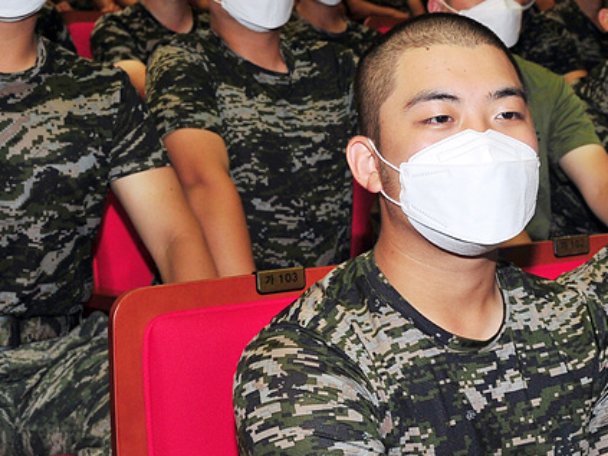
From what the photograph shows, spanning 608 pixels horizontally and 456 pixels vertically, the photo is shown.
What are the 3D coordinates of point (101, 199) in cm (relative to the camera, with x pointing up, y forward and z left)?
(5, 218, 35)

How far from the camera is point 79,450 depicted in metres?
2.09

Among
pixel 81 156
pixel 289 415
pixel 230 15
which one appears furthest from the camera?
pixel 230 15

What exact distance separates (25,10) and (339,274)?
40.3 inches

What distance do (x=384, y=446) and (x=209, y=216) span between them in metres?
1.29

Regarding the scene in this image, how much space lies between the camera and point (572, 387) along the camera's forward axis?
1.29 m

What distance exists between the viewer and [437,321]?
1303mm

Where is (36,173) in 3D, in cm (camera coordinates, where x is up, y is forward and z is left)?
(9, 210, 45)

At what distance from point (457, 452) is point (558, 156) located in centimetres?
174

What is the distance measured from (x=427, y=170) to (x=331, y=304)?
0.18 meters

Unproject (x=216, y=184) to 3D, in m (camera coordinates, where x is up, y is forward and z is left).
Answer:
(0.09, 2.48, 0.17)

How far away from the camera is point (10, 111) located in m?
2.11

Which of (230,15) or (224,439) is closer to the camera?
(224,439)

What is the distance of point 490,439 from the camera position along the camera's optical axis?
1.25 m

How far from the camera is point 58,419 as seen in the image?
2092 millimetres

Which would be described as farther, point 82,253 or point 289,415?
point 82,253

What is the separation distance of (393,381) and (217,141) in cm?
141

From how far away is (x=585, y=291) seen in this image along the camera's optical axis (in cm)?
141

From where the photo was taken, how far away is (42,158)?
2.10 m

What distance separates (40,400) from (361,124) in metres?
0.92

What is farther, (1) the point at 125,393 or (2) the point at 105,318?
(2) the point at 105,318

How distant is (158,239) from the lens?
2161 mm

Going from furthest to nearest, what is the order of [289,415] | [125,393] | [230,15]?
[230,15], [125,393], [289,415]
